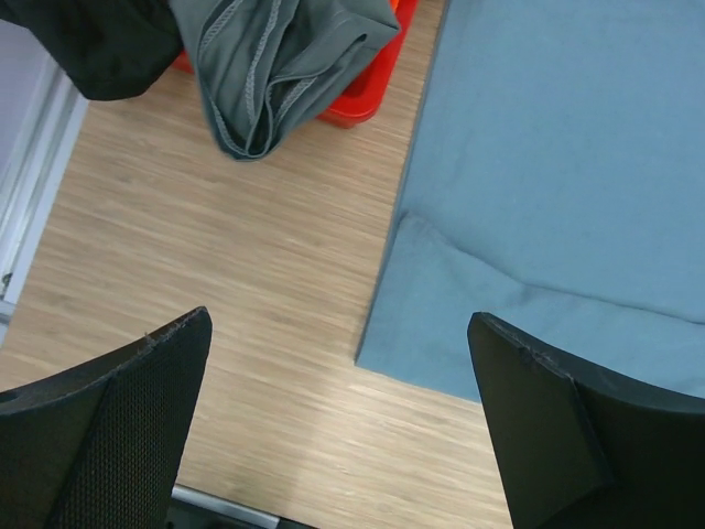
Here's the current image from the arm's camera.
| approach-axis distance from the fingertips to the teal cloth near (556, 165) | 8.5 inches. |
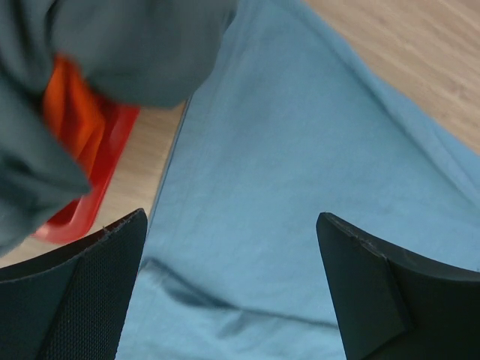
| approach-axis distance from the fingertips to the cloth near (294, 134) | 4.9 inches. |
